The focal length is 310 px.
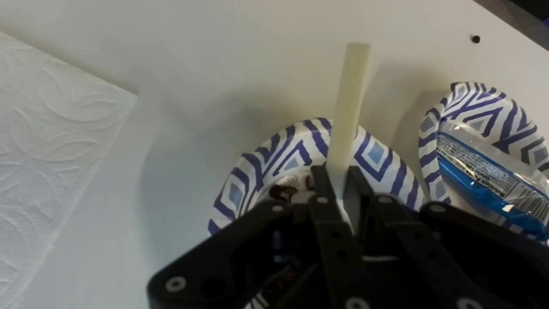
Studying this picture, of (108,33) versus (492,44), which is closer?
(108,33)

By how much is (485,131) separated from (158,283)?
1.043 feet

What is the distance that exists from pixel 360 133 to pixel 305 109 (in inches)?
2.10

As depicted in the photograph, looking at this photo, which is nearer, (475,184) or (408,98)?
(475,184)

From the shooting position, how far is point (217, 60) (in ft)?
0.721

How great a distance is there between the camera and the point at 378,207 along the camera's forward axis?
0.123 m

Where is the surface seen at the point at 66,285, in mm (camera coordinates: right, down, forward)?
(-104, 64, 156)

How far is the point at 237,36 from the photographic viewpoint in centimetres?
23.1

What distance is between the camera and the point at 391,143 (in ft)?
0.854

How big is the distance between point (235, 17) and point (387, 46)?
142 mm

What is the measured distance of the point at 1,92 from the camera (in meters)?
0.168

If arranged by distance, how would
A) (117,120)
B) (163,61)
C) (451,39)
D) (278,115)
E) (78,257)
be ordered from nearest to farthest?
(78,257)
(117,120)
(163,61)
(278,115)
(451,39)

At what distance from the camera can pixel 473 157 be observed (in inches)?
10.20

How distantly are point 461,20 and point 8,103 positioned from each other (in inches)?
15.85

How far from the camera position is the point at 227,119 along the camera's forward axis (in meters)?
0.212

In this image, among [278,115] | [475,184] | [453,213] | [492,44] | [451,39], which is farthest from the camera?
[492,44]

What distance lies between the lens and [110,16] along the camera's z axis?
20.0cm

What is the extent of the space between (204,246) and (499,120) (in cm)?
30.1

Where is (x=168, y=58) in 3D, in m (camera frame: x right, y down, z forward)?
(-0.071, -0.064, 0.207)

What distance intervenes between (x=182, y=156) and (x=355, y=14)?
0.201m

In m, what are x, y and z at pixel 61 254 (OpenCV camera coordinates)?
(-0.108, 0.049, 0.159)

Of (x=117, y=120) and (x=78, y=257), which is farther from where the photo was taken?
(x=117, y=120)

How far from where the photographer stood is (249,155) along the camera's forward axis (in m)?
0.171
